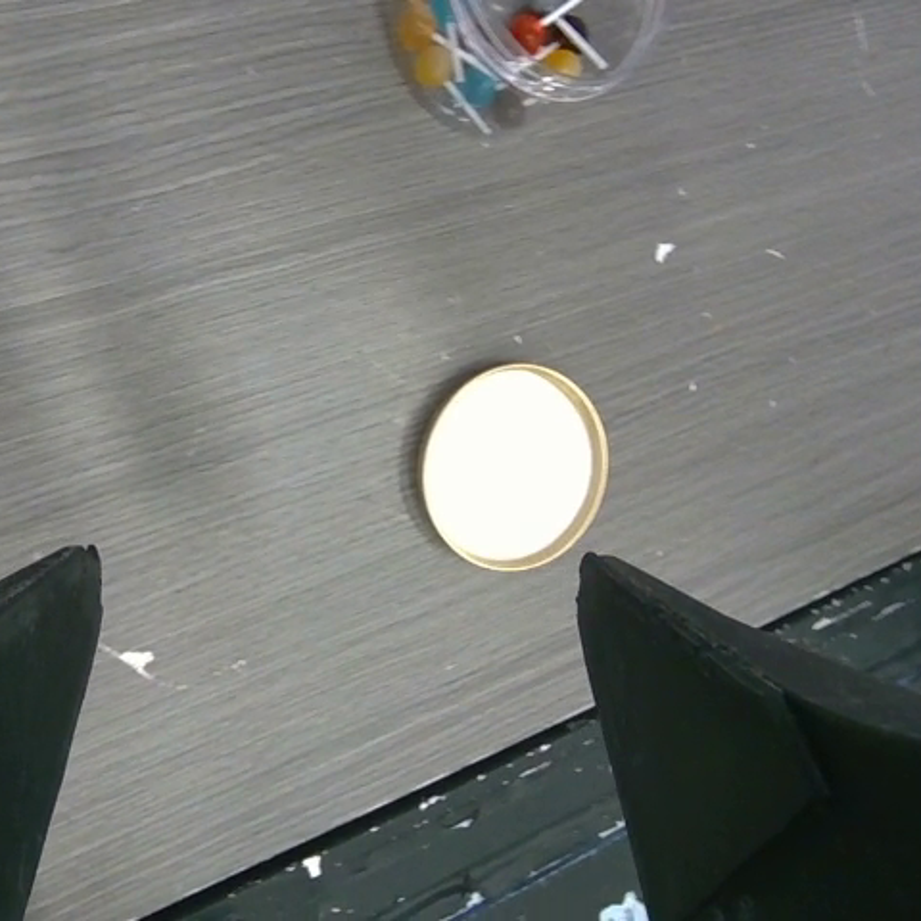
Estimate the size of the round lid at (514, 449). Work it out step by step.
Actual size ≈ 8.6 cm
Edges: (514, 365), (514, 568)
Size in the image = 568 − 365 = 203 px
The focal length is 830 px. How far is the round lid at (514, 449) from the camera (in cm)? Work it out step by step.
Depth = focal length × actual size ÷ size in the image = 830 × 8.6 ÷ 203 = 35.2 cm
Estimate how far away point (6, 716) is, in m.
0.108
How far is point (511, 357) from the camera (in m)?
0.346
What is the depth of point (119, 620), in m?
0.303
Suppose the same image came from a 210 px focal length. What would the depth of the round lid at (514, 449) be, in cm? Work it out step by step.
Depth = focal length × actual size ÷ size in the image = 210 × 8.6 ÷ 203 = 8.9 cm
